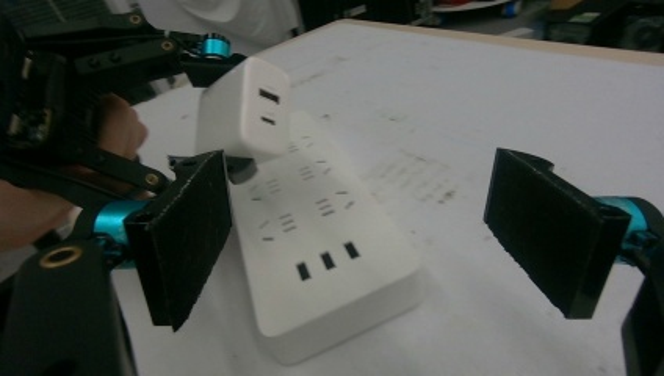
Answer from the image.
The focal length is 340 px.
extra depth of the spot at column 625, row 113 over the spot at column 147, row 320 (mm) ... 60
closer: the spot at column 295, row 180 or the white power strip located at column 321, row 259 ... white power strip located at column 321, row 259
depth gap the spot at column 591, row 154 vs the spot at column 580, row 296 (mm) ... 169
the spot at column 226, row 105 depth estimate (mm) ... 166
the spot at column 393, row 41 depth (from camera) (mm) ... 519
